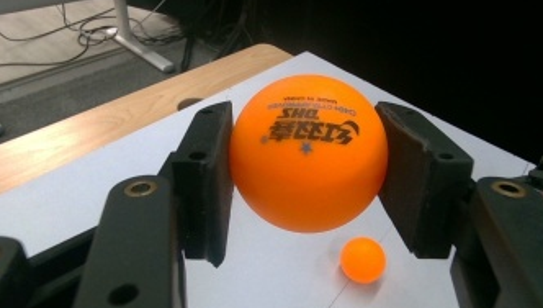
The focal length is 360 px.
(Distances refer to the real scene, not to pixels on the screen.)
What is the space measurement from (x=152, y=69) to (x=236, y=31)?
0.518 metres

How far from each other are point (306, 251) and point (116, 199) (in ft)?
0.941

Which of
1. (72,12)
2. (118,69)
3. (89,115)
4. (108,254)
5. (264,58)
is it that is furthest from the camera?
(72,12)

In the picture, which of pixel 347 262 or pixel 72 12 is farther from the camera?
pixel 72 12

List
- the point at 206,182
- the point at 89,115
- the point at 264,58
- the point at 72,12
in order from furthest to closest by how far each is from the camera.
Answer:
the point at 72,12, the point at 264,58, the point at 89,115, the point at 206,182

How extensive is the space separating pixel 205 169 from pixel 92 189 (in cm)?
33.5

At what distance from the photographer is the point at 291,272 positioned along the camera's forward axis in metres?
0.319

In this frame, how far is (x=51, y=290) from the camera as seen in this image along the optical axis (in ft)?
0.216

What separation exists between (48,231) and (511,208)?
36.2 cm

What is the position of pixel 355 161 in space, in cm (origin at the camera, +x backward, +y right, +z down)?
(-9.1, 2.2, 0.2)

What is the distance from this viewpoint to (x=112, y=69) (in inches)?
71.51

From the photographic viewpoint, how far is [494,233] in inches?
2.54

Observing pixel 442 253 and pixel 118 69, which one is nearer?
pixel 442 253

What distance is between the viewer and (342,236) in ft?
1.169

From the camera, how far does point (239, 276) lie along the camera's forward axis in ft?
1.019

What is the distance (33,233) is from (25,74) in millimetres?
1723

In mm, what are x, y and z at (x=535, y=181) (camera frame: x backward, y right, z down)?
(-348, 267, 27)

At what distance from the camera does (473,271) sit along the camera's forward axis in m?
0.076

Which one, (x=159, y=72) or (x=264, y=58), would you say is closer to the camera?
(x=264, y=58)

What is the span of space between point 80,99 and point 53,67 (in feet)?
1.047

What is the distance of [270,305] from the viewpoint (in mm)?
294

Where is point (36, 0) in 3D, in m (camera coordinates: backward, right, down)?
(-1.572, -1.018, -0.664)

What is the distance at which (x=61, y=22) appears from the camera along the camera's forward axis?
2127mm
